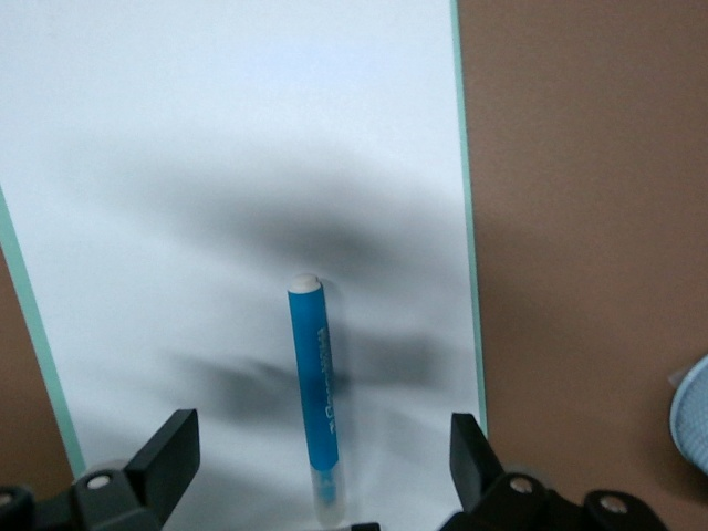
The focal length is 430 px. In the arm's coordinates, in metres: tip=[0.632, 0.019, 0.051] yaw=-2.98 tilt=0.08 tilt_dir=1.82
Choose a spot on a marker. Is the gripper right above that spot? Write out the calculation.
Marker: at (315, 382)
Where the gripper would land: (332, 374)
Error right in the picture ≈ -0.007 m
Error up in the picture ≈ -0.002 m
Picture right, in the arm's axes = (cos(yaw), sin(yaw)) = (cos(-2.98), sin(-2.98)) = (-0.987, -0.161)
Picture up, in the arm's axes = (-sin(yaw), cos(yaw)) = (0.161, -0.987)
Move = error right × picture right + error up × picture up = -0.007 × (-0.987, -0.161) + (-0.002) × (0.161, -0.987) = (0.007, 0.003) m
Target = tip + move = (0.632, 0.019) + (0.007, 0.003) = (0.639, 0.022) m
Distance to move = √(0.007² + 0.003²) = 0.008 m
Lined up (within 0.02 m)? 0.008 < 0.02, so yes
